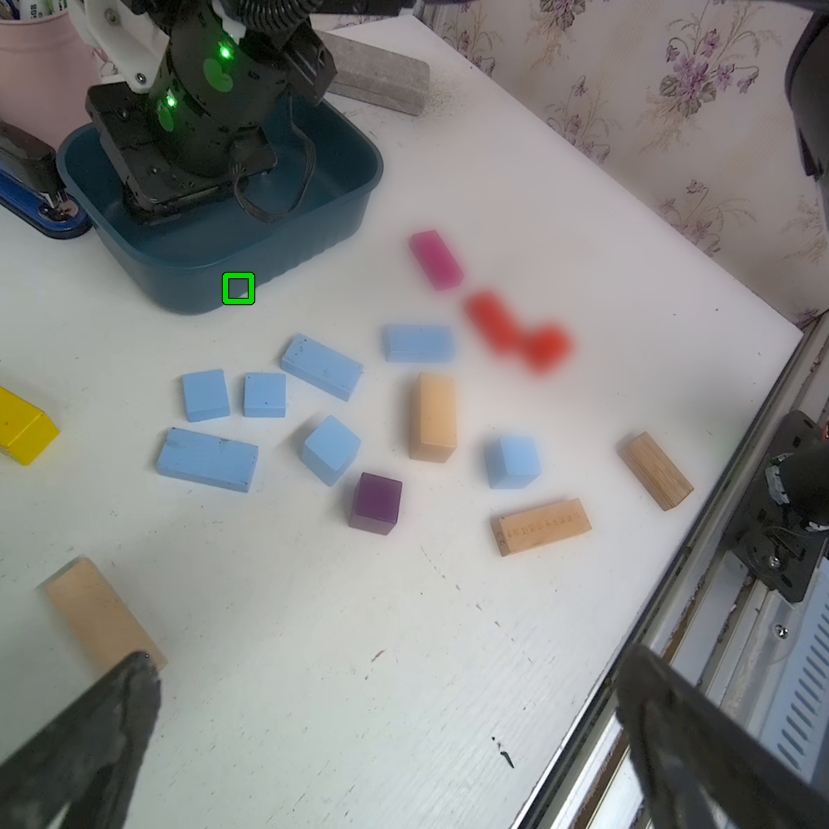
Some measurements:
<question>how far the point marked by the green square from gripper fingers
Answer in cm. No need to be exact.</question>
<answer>34 cm</answer>
